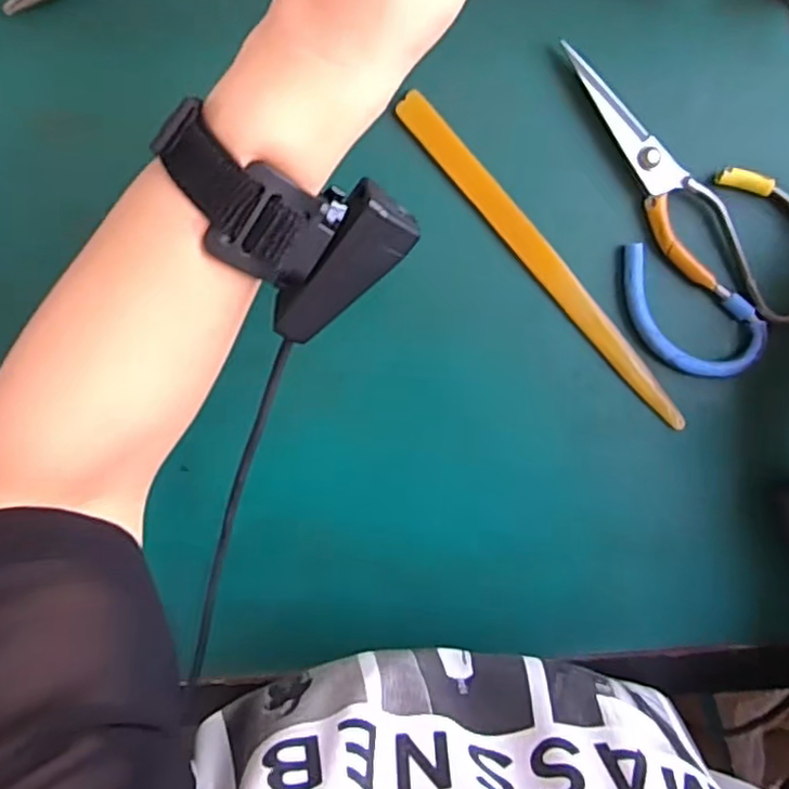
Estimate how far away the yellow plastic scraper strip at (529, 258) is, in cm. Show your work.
Edges: (403, 98), (685, 427)
Actual span ~ 23.3 cm
Span in pixels = sqrt((685 - 403)**2 + (427 - 98)**2) = 433 px
Focal length ~ 700 px
Distance = focal length * actual span / span in pixels = 700 * 23.3 / 433 = 37.7 cm
